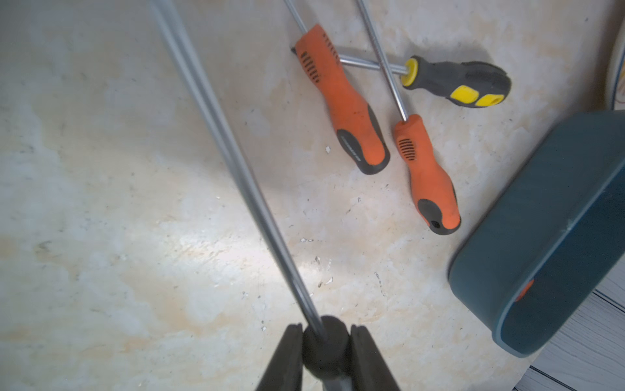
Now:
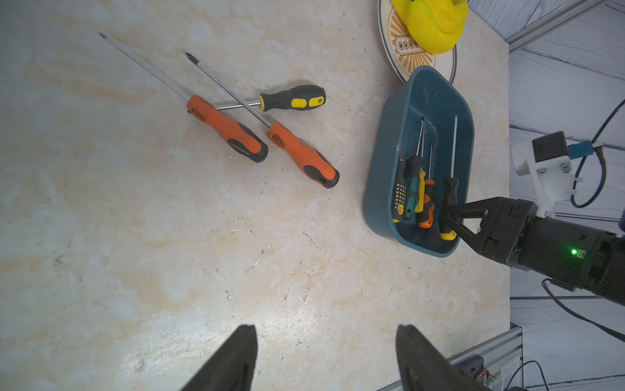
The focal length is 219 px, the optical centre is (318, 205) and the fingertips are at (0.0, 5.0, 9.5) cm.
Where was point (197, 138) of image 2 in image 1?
[290, 103]
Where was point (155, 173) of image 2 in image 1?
[212, 147]
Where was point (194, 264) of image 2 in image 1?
[234, 285]
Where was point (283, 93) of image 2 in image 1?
[450, 67]
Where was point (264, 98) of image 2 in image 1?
[419, 68]
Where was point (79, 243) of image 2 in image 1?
[77, 229]
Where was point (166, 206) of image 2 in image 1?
[216, 202]
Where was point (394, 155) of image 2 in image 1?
[558, 235]
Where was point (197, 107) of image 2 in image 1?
[315, 53]
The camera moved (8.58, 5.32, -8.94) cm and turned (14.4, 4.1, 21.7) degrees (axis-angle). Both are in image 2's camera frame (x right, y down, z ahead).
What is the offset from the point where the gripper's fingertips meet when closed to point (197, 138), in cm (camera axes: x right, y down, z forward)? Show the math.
In image 1: (290, 103)
Lens distortion: small
Corrected for the turn = (290, 103) rotated by (-14.4, -4.1, -21.7) degrees = (253, 181)
Parallax in x = 253 - 197 = 56 px
Pixels from centre = 253 - 318 = -65 px
Depth = (focal length * move right - pixels from centre * move ahead) / parallax = (219 * 8.58 - (-65) * (-8.94)) / 56 = (1879.02 - 581.1) / 56 = 1297.92 / 56 = 23.2 cm
Right of the camera: about -12.9 cm
Down from the camera: about -6.7 cm
From the fingertips = (right, down, depth) - fingertips = (-12.9, -6.7, 23.2) - (0.0, 5.0, 9.5) = (-12.9, -11.7, 13.7) cm
Between the fingers? no
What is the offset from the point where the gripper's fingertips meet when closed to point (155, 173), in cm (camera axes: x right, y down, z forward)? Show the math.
In image 1: (212, 147)
Lens distortion: small
Corrected for the turn = (212, 147) rotated by (-14.4, -4.1, -21.7) degrees = (189, 248)
Parallax in y = 248 - 173 = 75 px
Pixels from centre = 248 - 205 = 43 px
Depth = (focal length * move down - pixels from centre * move ahead) / parallax = (219 * 5.32 - 43 * (-8.94)) / 75 = (1165.08 - (-384.42)) / 75 = 1549.5 / 75 = 20.7 cm
Right of the camera: about -15.5 cm
Down from the camera: about -2.8 cm
From the fingertips = (right, down, depth) - fingertips = (-15.5, -2.8, 20.7) - (0.0, 5.0, 9.5) = (-15.5, -7.8, 11.2) cm
Between the fingers? no
